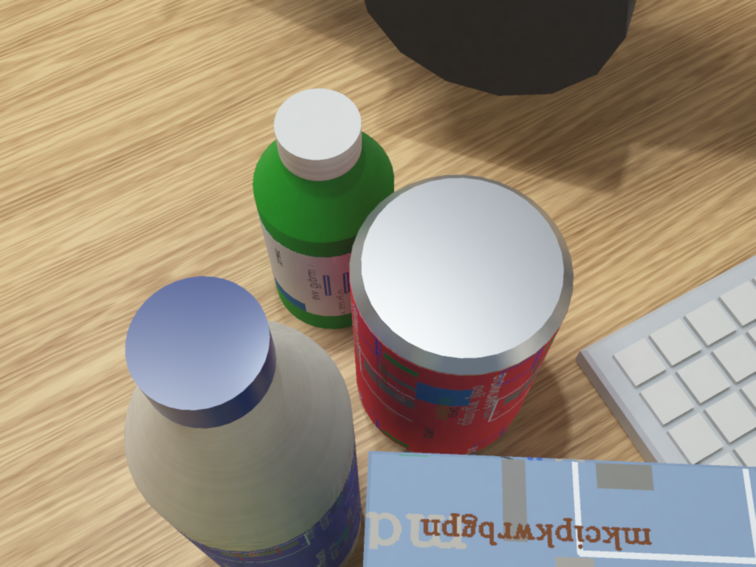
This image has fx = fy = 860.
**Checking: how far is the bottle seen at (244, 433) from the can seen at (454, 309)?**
9.9 centimetres.

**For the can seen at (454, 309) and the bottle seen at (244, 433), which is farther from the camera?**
The can.

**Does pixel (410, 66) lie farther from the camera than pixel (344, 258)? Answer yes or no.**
Yes.

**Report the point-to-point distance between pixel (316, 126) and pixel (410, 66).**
17.6 centimetres.

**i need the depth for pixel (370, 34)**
46.4 centimetres.

